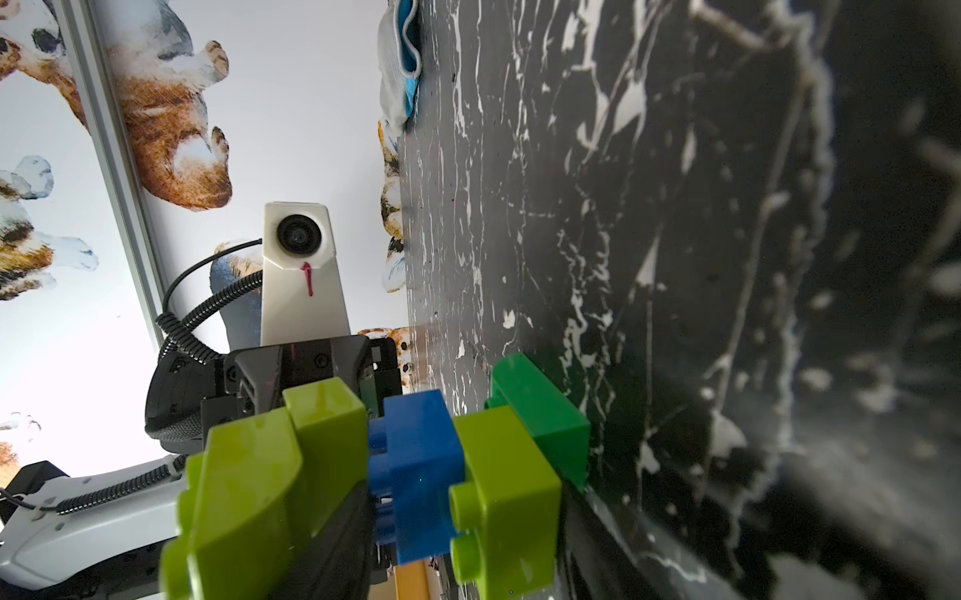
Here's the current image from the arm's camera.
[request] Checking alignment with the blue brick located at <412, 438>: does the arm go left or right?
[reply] left
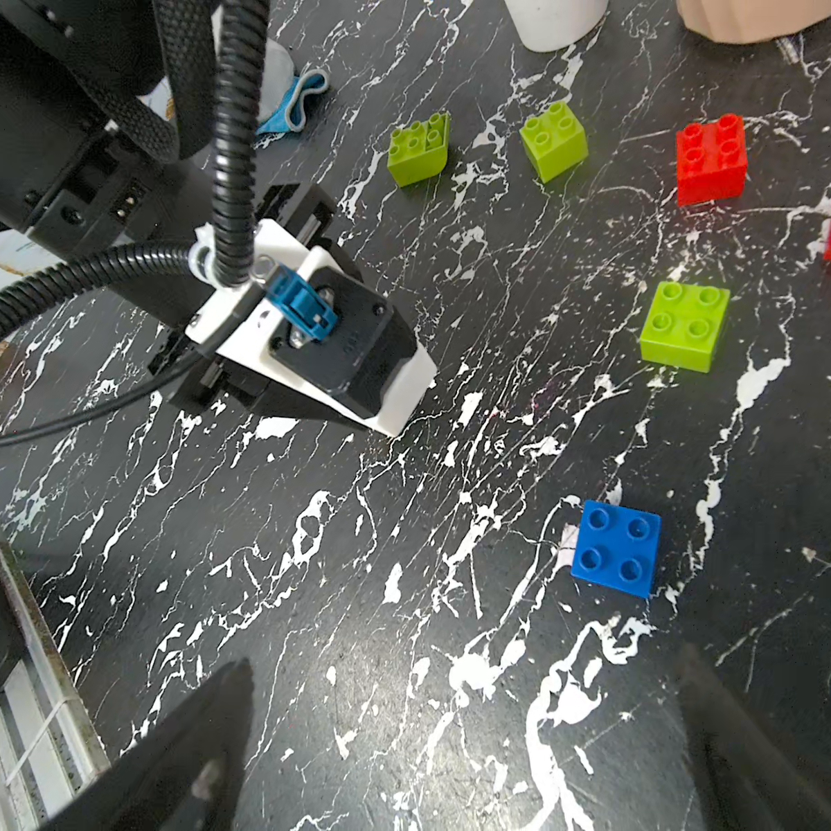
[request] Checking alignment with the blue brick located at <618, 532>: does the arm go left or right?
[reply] right
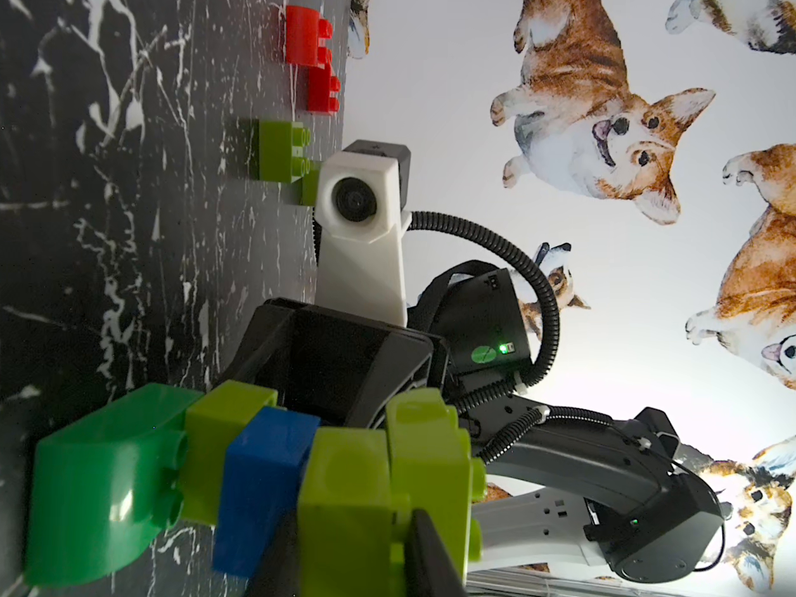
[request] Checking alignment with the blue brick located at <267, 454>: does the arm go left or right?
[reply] left
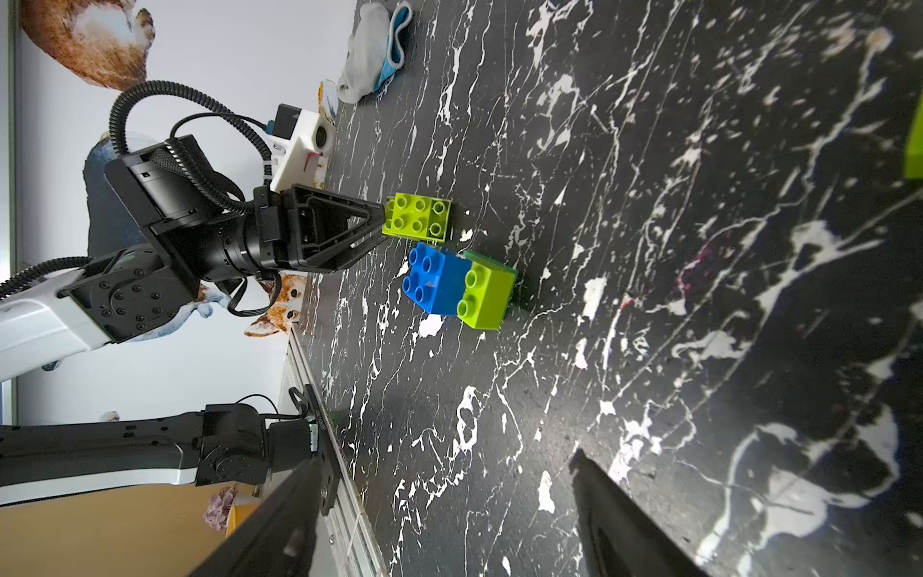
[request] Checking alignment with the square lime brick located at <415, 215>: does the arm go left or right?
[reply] left
